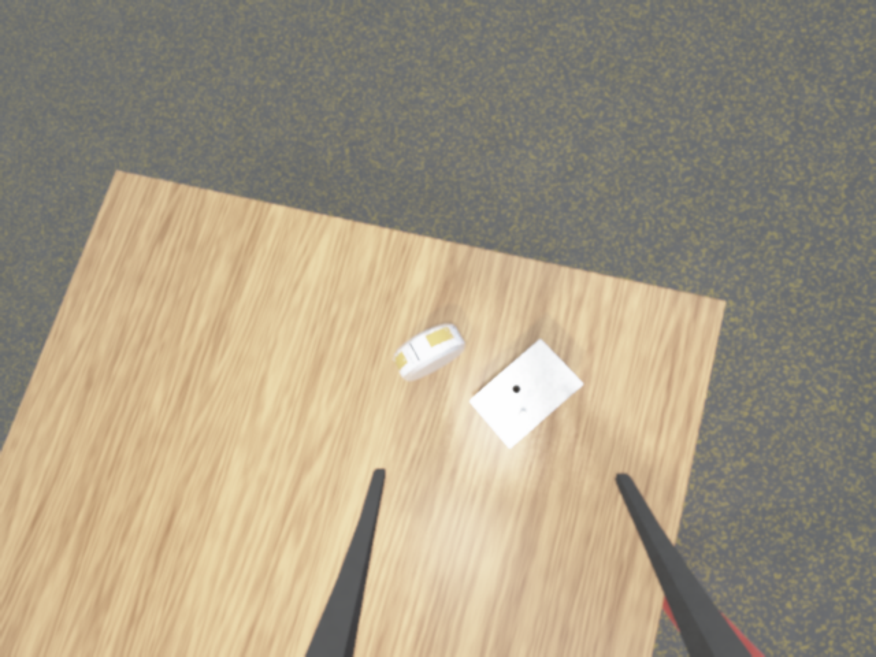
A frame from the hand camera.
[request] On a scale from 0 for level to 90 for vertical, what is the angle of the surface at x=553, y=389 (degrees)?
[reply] 0°
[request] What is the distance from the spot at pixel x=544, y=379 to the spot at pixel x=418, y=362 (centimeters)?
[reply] 14 centimetres
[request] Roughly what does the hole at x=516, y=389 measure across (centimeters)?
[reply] 1 centimetre
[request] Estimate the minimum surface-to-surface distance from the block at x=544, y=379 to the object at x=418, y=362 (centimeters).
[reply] 5 centimetres
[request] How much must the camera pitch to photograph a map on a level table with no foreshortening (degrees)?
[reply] 14°
